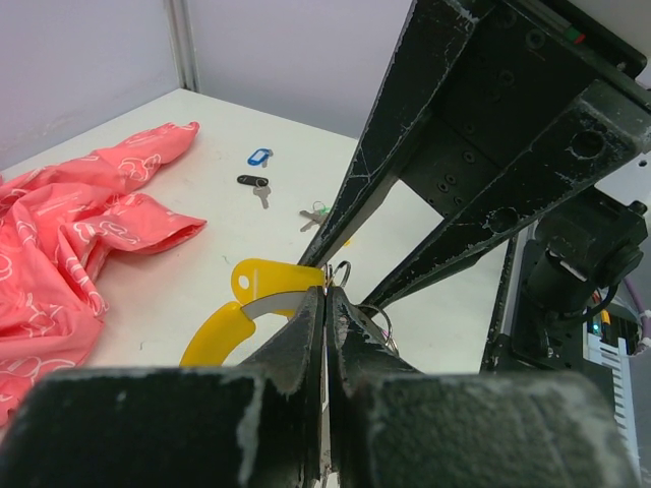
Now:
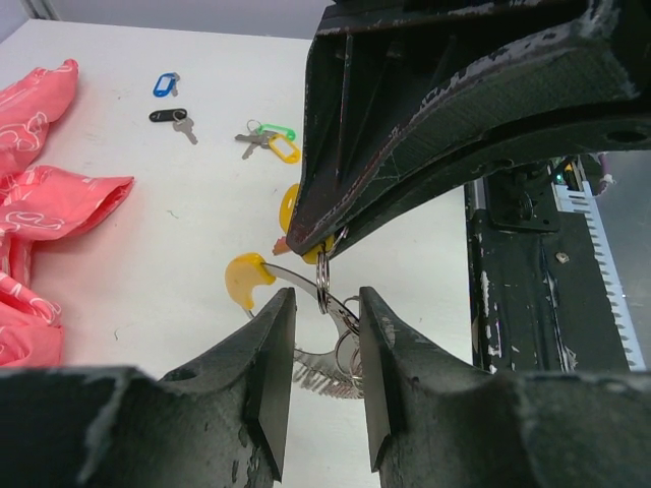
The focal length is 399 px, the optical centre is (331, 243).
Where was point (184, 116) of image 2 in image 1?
[265, 184]
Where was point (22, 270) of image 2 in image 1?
[94, 269]
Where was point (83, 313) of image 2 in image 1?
[124, 319]
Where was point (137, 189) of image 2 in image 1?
[206, 232]
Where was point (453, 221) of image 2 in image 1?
[473, 337]
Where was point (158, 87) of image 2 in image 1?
[252, 157]
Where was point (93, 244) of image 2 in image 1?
[154, 265]
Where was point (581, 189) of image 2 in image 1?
[615, 344]
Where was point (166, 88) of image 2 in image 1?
[258, 160]
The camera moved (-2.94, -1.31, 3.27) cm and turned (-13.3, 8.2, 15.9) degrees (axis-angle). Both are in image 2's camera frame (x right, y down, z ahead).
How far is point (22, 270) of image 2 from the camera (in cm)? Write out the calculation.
In image 1: (94, 269)
Lens distortion: small
Corrected for the turn = (94, 269) rotated by (13.3, -8.2, -15.9) degrees = (17, 254)
Disparity in y = 254 − 270 = -16 px
Pixels from centre = 254 − 243 = 11 px
Depth = (focal length × move down − pixels from centre × move ahead) / disparity = (399 × (-1.31) − 11 × 3.27) / (-16) = (-522.69 − 35.97) / (-16) = -558.66 / (-16) = 34.9 cm
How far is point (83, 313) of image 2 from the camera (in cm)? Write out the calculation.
In image 1: (124, 319)
Lens distortion: small
Corrected for the turn = (124, 319) rotated by (13.3, -8.2, -15.9) degrees = (73, 293)
Disparity in y = 293 − 313 = -20 px
Pixels from centre = 293 − 243 = 50 px
Depth = (focal length × move down − pixels from centre × move ahead) / disparity = (399 × (-1.31) − 50 × 3.27) / (-20) = (-522.69 − 163.5) / (-20) = -686.19 / (-20) = 34.3 cm
